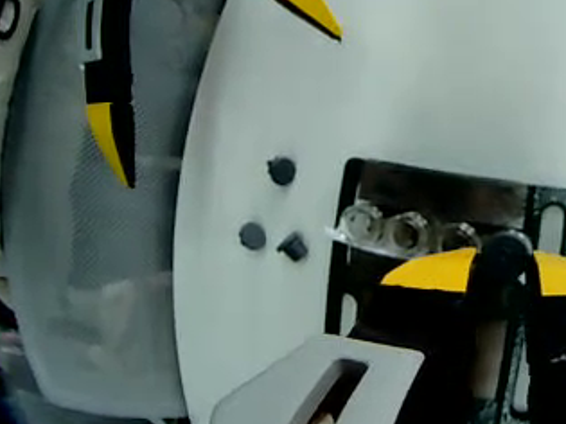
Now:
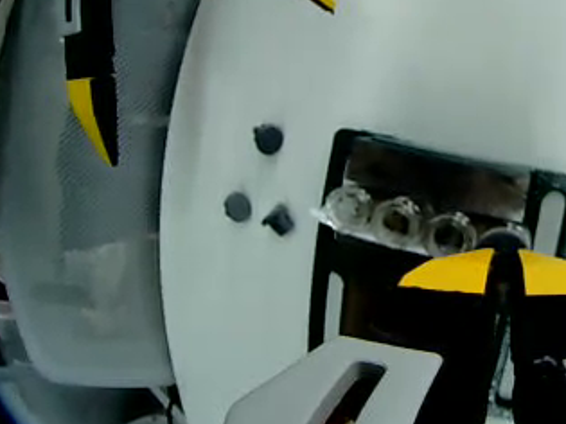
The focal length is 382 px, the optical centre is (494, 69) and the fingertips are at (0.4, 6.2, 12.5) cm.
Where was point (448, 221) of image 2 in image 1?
[454, 231]
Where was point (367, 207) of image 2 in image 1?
[379, 223]
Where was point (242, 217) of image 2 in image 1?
[257, 245]
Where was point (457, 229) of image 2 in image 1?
[463, 238]
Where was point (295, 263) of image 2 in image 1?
[310, 286]
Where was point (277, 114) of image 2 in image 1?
[289, 145]
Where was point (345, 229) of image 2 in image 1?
[358, 243]
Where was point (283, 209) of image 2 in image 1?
[297, 236]
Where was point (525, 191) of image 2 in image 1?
[524, 200]
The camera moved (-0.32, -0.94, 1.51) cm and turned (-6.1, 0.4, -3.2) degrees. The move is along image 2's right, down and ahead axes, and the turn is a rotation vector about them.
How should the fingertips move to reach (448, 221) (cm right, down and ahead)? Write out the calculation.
Match in image 1: (454, 231)
Lens distortion: noticeable, but triangulation still works here
Corrected for the turn = (454, 231) rotated by (6.1, -0.4, 3.2) degrees = (445, 183)
Parallax in y = 183 − 221 = -38 px
Pixels from centre = 183 − 69 = 114 px
Depth = (focal length × move down − pixels from centre × move ahead) ÷ parallax = (382 × (-0.94) − 114 × 1.51) ÷ (-38) = (-359.08 − 172.14) ÷ (-38) = -531.22 ÷ (-38) = 14.0 cm
Right of the camera ≈ -1.8 cm
Down from the camera ≈ 5.9 cm
From the fingertips = (right, down, depth) − fingertips = (-1.8, 5.9, 14.0) − (0.4, 6.2, 12.5) = (-2.2, -0.3, 1.5) cm
Between the fingers? maybe
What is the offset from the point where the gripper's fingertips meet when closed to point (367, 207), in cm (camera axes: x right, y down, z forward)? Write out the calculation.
Match in image 1: (379, 223)
Lens distortion: noticeable, but triangulation still works here
Corrected for the turn = (379, 223) rotated by (6.1, -0.4, 3.2) degrees = (373, 171)
Parallax in y = 171 − 207 = -36 px
Pixels from centre = 171 − 69 = 102 px
Depth = (focal length × move down − pixels from centre × move ahead) ÷ parallax = (382 × (-0.94) − 102 × 1.51) ÷ (-36) = (-359.08 − 154.02) ÷ (-36) = -513.1 ÷ (-36) = 14.3 cm
Right of the camera ≈ -5.2 cm
Down from the camera ≈ 5.6 cm
From the fingertips = (right, down, depth) − fingertips = (-5.2, 5.6, 14.3) − (0.4, 6.2, 12.5) = (-5.6, -0.6, 1.8) cm
Between the fingers? no
